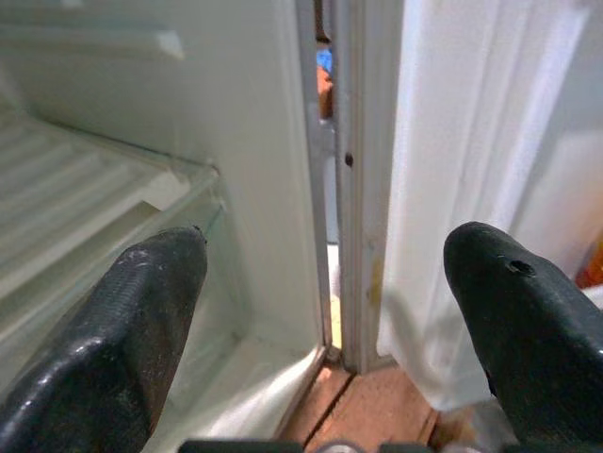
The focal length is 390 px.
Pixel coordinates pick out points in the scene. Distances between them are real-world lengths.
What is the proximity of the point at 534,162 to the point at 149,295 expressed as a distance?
29.9cm

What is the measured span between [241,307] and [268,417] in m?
0.119

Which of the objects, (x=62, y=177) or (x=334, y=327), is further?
(x=334, y=327)

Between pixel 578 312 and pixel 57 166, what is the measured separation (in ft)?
1.072

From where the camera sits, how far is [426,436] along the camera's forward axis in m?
0.410

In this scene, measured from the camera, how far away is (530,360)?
6.7cm

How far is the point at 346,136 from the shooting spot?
0.247 m

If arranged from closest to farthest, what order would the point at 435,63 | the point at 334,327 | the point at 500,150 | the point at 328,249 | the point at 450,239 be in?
the point at 450,239 → the point at 435,63 → the point at 500,150 → the point at 328,249 → the point at 334,327

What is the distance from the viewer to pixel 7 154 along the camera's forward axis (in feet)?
0.991

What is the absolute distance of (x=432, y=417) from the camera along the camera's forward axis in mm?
424

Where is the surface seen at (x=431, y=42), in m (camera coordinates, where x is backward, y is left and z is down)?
(-0.201, -0.066, -0.097)

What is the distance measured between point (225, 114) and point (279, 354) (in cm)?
27.6

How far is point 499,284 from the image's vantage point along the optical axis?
75 millimetres

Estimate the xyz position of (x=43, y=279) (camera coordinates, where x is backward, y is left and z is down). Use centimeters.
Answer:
(-22.2, 15.4, 3.1)

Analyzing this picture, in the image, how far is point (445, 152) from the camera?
0.248 m

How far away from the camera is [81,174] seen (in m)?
0.277

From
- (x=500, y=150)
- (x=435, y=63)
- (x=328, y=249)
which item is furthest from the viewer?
(x=328, y=249)

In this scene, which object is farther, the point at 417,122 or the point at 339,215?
the point at 339,215

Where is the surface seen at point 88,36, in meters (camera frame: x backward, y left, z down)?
(-0.283, 0.163, -0.142)

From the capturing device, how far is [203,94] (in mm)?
272

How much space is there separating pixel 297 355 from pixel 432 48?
340 mm

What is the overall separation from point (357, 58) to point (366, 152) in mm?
59

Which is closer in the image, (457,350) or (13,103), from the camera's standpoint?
(457,350)
